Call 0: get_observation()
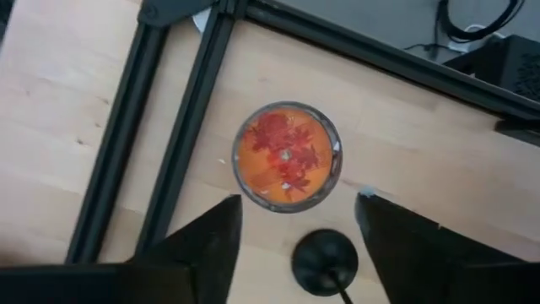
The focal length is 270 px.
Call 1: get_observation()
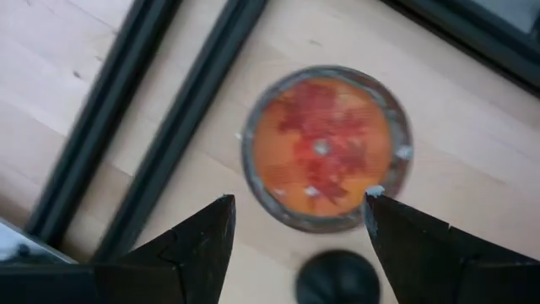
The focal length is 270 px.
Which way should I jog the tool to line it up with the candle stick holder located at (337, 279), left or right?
right
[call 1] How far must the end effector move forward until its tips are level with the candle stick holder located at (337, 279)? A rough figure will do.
about 0.07 metres
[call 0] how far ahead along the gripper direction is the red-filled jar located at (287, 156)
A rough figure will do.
about 0.10 metres
